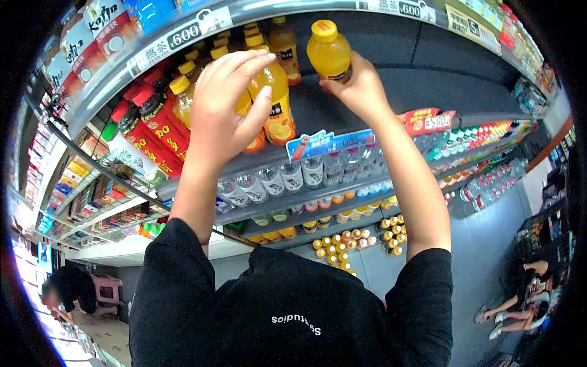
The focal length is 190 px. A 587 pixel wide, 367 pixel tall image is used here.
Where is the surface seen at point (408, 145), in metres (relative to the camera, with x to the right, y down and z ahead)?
(0.169, -0.064, 0.236)

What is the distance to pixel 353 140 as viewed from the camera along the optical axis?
1.268ft

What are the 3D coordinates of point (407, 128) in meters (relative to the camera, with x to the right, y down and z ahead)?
(0.276, -0.148, 0.381)

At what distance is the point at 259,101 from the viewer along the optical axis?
0.17 m

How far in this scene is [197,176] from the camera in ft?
0.68

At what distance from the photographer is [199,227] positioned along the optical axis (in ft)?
0.86

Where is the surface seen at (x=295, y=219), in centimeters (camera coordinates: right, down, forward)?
(0.3, 15.9, 99.0)

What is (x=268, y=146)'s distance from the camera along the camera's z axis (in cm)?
38.4

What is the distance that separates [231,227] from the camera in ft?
2.92

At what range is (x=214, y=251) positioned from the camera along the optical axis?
1.01 metres

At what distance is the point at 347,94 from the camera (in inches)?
9.90

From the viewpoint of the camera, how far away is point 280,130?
33.8 centimetres

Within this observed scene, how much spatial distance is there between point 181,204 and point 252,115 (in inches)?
6.59
